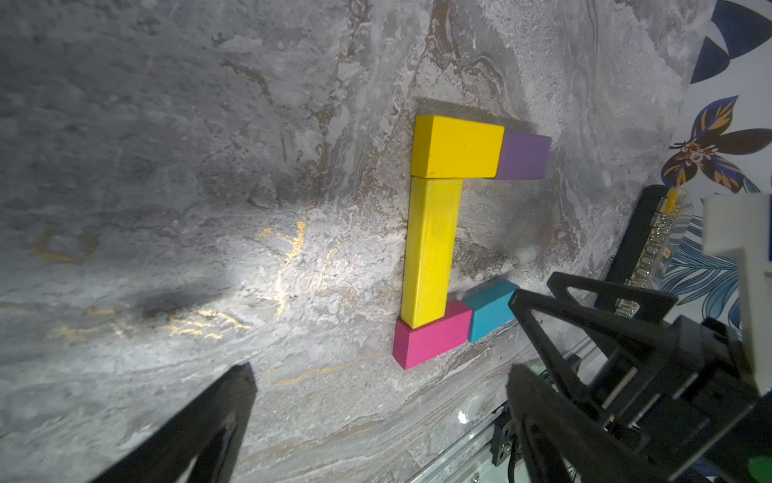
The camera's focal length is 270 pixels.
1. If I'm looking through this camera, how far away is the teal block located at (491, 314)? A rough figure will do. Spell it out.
Twenty-two centimetres
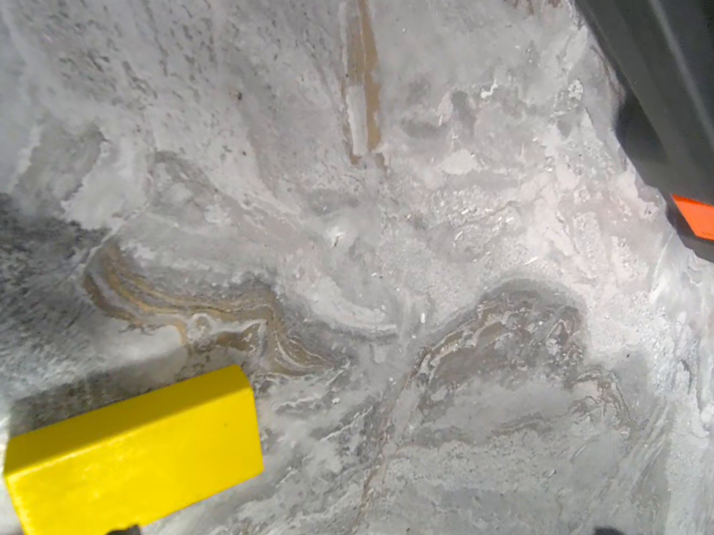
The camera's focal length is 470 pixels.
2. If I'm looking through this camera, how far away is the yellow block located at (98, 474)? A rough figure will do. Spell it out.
Twelve centimetres
